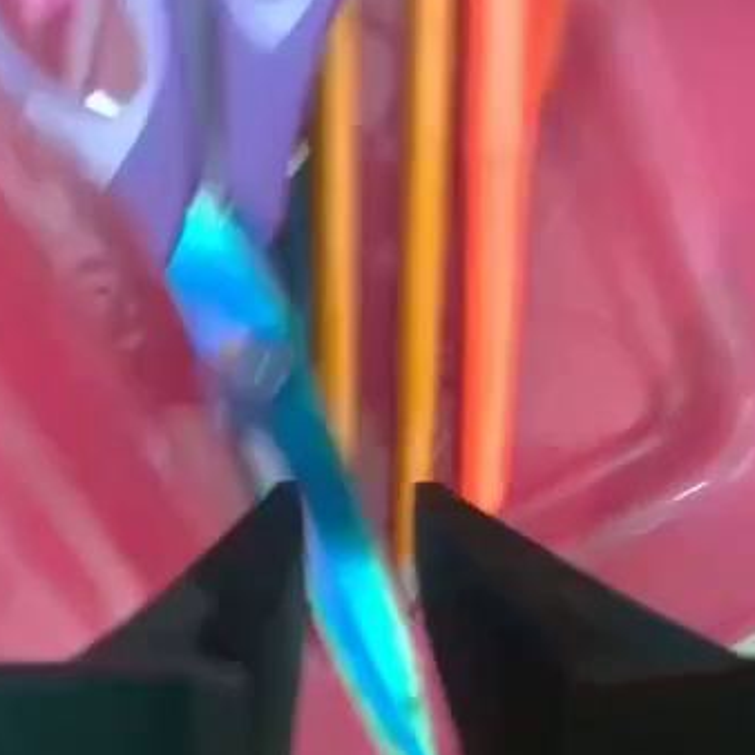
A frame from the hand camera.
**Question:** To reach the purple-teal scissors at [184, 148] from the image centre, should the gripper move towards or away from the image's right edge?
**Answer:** away from

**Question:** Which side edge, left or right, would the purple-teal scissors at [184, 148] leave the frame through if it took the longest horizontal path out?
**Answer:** right

